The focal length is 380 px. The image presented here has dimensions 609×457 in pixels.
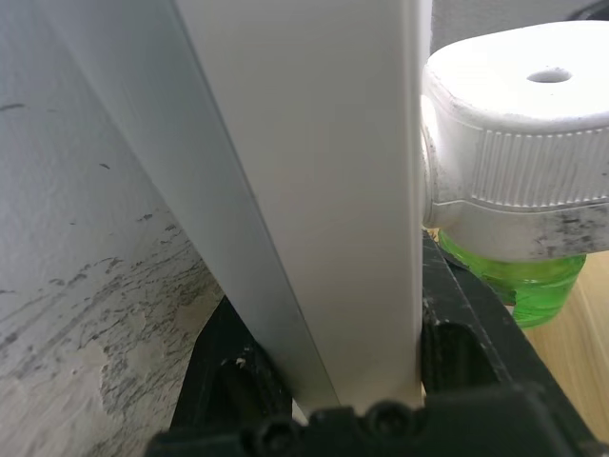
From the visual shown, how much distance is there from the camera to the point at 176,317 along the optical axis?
0.308 ft

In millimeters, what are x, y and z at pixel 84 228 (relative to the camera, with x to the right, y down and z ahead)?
(-42, 0, 71)

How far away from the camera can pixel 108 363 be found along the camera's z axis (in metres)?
0.082

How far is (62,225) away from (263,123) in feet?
0.140

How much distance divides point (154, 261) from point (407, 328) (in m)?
0.055

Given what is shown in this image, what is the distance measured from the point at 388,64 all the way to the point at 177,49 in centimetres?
2.8

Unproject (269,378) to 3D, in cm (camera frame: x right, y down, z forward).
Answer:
(-0.6, 2.7, 6.8)

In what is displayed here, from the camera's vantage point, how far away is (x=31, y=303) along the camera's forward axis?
67 mm

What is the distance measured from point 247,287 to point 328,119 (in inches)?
1.12

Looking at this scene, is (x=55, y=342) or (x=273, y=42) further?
(x=55, y=342)

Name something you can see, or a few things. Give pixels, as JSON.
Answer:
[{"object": "strip", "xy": [314, 190]}]

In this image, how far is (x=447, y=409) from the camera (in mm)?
57

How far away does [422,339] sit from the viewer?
0.064 meters

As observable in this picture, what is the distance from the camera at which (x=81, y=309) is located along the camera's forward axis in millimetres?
74

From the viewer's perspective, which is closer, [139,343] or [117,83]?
[117,83]

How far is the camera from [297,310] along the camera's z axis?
0.060 metres

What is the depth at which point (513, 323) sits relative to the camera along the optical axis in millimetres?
61
